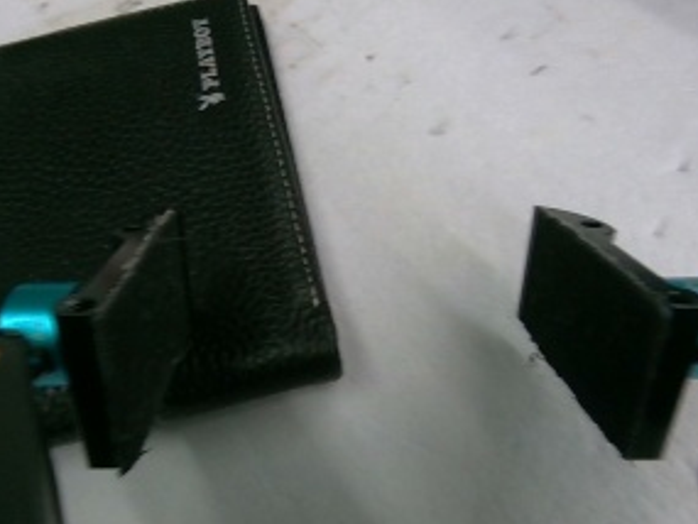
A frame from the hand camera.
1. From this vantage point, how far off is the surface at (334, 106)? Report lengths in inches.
Looking through the camera, the surface at (334, 106) is about 5.6 inches away.
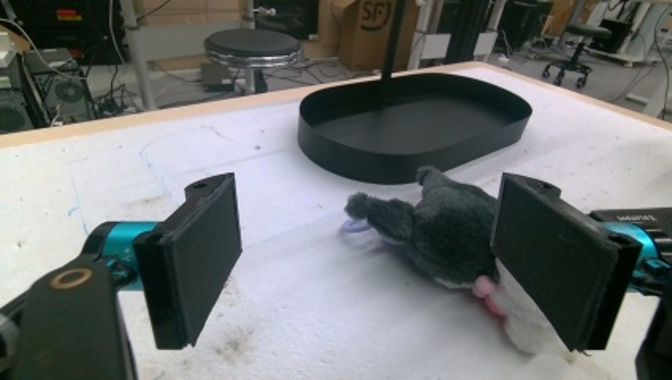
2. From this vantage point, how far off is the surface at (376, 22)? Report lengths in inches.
Looking through the camera, the surface at (376, 22) is about 93.6 inches away.
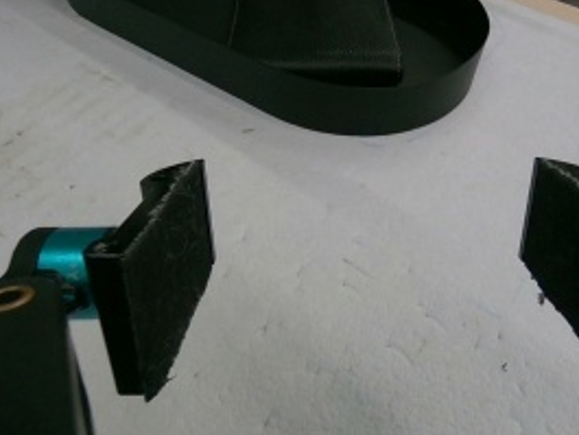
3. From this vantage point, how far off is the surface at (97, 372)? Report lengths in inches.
Looking through the camera, the surface at (97, 372) is about 6.5 inches away.
